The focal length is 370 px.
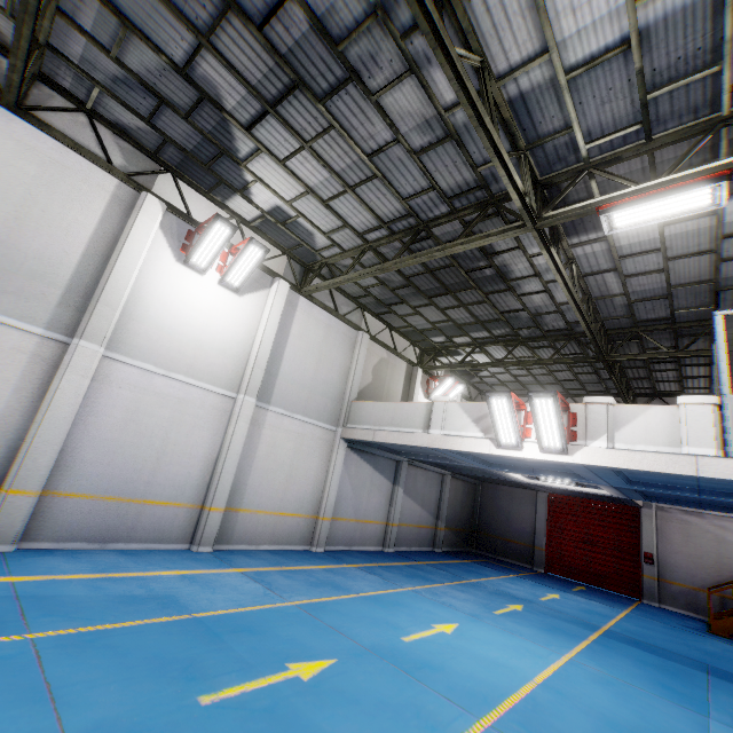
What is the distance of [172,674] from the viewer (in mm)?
4211

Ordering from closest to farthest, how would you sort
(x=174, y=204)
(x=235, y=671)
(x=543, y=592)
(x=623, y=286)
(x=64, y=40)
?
1. (x=235, y=671)
2. (x=64, y=40)
3. (x=174, y=204)
4. (x=623, y=286)
5. (x=543, y=592)

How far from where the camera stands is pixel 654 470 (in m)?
7.30

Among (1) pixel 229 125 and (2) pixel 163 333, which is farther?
(2) pixel 163 333

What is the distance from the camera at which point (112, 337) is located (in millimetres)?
8344

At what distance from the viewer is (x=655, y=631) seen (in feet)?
35.7

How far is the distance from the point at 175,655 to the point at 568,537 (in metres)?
18.8

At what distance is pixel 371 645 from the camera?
6020 mm

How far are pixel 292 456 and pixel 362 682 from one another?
7.50m

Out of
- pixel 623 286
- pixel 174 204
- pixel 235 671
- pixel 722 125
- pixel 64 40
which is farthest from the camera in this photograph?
pixel 623 286

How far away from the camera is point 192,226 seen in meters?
9.83

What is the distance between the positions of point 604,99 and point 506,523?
1933cm

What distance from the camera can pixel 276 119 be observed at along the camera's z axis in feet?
25.0

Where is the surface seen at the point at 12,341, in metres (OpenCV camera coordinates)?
(-6.87, -0.48, 7.10)

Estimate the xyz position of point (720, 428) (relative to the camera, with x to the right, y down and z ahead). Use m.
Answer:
(7.07, 1.25, 7.31)

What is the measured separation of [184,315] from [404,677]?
352 inches

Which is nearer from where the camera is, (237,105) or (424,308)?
(237,105)

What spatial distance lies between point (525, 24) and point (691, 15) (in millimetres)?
2100

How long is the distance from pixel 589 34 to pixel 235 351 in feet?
32.1

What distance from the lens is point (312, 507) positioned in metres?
12.4

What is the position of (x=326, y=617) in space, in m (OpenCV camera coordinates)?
(-0.73, 4.65, 6.78)

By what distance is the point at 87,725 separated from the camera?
3246 mm

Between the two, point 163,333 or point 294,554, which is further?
point 294,554
